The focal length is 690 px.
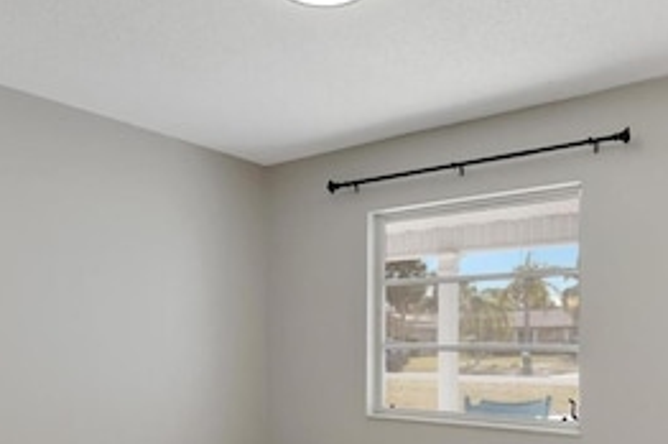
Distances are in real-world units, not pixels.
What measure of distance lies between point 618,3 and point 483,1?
1.69ft

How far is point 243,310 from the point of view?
4819 mm

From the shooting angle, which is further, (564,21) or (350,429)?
(350,429)

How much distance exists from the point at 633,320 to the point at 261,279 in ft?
8.49

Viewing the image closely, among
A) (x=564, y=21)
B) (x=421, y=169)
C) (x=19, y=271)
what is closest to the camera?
(x=564, y=21)

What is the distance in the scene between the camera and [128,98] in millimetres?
3817

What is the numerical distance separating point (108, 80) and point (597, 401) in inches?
115

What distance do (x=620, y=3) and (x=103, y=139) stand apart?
278cm

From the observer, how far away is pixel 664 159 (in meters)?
3.40

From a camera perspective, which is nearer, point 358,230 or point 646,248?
point 646,248

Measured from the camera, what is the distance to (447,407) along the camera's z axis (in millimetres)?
4183

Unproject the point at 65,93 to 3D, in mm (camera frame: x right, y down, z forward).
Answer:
(-1394, -629, 3763)

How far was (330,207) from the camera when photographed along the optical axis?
476 centimetres

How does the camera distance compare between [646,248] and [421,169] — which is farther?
[421,169]

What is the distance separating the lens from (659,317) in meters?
3.28

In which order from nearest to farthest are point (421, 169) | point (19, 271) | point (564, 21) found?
1. point (564, 21)
2. point (19, 271)
3. point (421, 169)

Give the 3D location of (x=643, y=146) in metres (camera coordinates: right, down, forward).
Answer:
(1.53, -0.34, 3.47)

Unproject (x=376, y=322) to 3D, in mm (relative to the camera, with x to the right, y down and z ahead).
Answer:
(280, 690, 4488)

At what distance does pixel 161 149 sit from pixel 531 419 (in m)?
2.76

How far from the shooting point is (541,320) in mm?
3834

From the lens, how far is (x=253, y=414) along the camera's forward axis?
475 cm

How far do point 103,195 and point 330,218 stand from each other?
4.86 feet

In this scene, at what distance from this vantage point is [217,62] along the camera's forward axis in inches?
131
